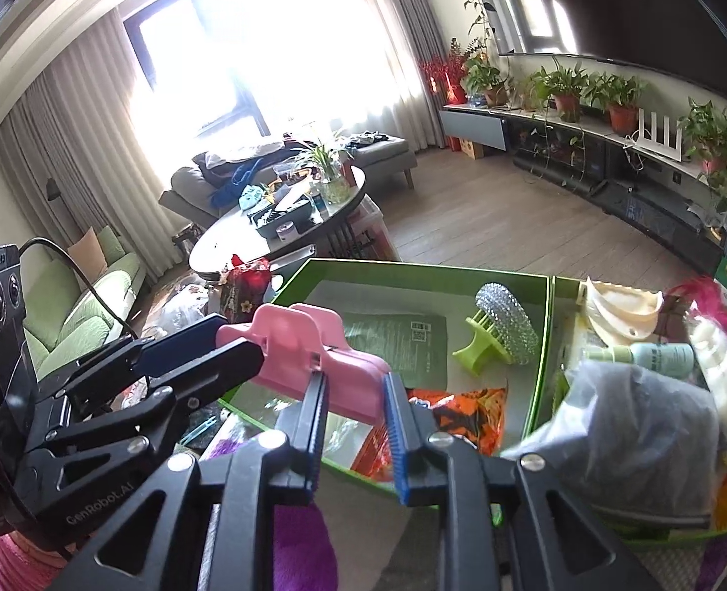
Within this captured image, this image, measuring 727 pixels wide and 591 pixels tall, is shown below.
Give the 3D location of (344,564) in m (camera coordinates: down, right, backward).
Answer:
(0.201, -0.013, -0.162)

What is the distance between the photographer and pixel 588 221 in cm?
106.6

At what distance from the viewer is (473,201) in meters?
1.48

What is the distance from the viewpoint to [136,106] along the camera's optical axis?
1.44m

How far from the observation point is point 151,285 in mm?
2089

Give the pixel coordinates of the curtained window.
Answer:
[263,59]

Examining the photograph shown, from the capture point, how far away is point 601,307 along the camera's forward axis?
18.1 centimetres

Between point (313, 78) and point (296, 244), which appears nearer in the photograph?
point (296, 244)

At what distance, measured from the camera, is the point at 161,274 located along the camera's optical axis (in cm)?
213.9

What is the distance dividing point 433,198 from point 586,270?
938 mm

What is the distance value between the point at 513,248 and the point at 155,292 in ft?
7.88

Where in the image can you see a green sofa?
(84, 303)

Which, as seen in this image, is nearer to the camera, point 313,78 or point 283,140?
point 283,140

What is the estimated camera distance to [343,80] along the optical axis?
191.4 centimetres

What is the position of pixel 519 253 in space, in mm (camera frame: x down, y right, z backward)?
(-169, 612, -1081)

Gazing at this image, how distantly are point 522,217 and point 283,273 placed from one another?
1.09 m

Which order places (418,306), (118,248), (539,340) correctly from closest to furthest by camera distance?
1. (539,340)
2. (418,306)
3. (118,248)

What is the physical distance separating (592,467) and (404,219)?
4.917ft

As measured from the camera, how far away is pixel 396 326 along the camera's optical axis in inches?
11.86
